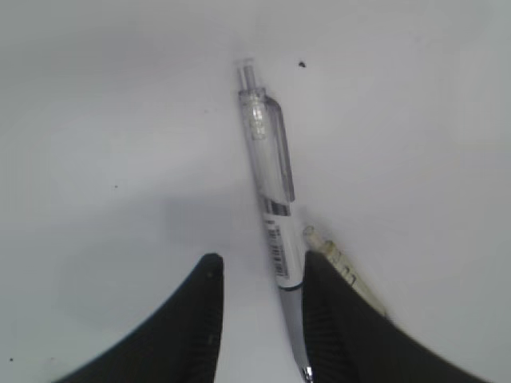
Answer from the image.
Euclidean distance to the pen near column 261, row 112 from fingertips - 0.066m
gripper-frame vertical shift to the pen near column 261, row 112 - up: 0.042m
